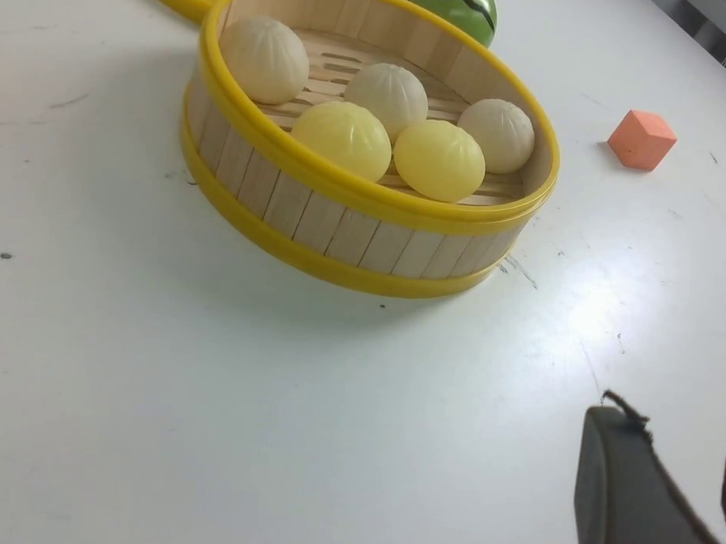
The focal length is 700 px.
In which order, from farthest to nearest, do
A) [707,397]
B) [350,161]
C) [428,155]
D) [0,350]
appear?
[707,397], [428,155], [350,161], [0,350]

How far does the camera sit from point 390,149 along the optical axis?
1.268 ft

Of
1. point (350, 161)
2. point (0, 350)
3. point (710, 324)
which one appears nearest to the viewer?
point (0, 350)

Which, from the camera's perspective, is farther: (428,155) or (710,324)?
(710,324)

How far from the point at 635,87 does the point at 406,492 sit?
1.911 ft

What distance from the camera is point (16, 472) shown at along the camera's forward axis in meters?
0.260

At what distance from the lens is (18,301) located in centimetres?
30.6

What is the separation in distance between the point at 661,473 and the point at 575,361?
0.329 metres

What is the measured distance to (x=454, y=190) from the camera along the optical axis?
15.94 inches

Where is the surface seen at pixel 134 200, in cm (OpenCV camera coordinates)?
(-11.6, -3.7, 36.8)

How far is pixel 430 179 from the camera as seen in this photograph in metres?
0.399

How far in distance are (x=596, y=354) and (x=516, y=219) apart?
0.107 m

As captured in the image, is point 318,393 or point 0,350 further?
point 318,393

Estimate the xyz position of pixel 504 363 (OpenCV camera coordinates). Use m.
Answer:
(0.079, 0.051, 0.386)

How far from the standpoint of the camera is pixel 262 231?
1.209 feet

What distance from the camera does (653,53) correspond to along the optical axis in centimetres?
82.9

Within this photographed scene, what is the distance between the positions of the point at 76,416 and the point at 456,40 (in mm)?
352

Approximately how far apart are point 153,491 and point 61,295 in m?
0.100

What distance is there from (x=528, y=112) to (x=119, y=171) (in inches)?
10.19

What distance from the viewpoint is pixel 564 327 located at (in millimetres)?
426

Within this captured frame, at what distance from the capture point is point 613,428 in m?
0.102

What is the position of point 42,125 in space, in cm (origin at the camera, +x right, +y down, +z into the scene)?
(-16.6, -7.6, 37.9)

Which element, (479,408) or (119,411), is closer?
(119,411)
